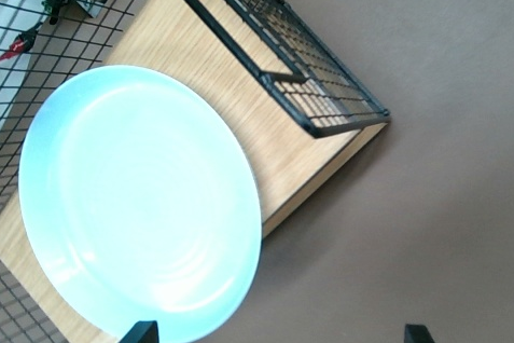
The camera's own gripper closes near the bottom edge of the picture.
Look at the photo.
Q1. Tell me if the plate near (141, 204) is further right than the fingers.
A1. no

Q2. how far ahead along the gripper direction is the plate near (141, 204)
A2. roughly 13 cm

